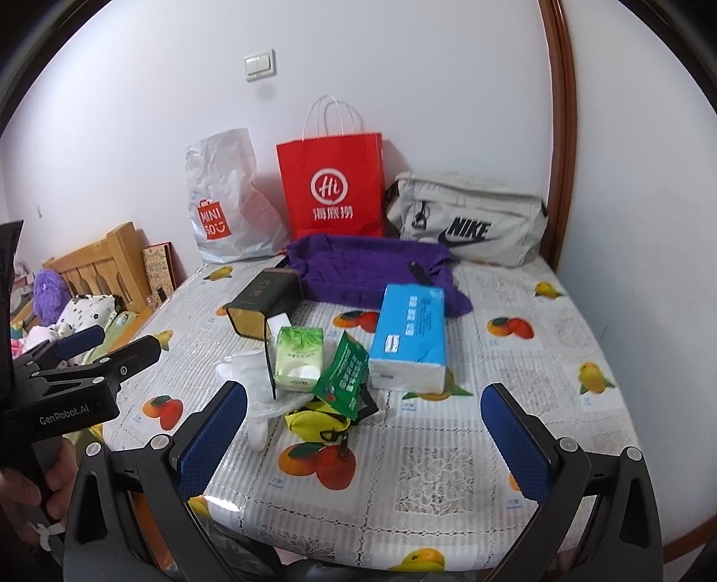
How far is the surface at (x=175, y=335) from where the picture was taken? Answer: 43.6 cm
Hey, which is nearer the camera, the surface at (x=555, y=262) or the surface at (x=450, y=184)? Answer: the surface at (x=450, y=184)
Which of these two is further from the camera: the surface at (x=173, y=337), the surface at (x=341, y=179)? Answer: the surface at (x=341, y=179)
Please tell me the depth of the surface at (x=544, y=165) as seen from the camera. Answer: 57.8 cm
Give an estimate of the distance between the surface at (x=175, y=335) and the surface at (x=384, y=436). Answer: 42.3 cm
